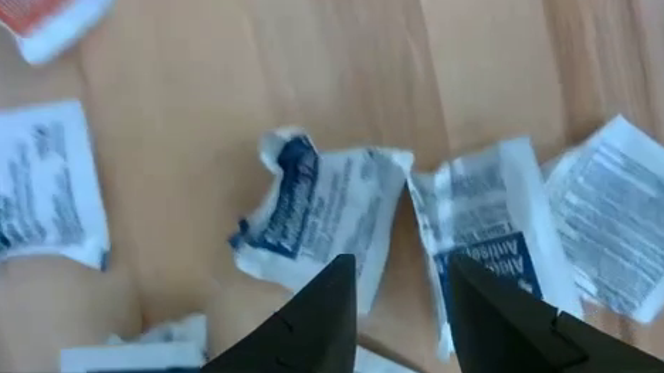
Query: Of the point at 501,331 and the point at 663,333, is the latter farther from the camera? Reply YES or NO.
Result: YES.
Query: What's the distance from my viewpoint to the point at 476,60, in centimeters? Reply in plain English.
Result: Seen from the camera, the point at 476,60 lies at a depth of 12 centimeters.
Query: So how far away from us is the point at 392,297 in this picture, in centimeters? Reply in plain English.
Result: The point at 392,297 is at a depth of 13 centimeters.
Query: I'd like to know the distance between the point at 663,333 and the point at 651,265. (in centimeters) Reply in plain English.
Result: The 3D distance between the point at 663,333 and the point at 651,265 comes to 2 centimeters.
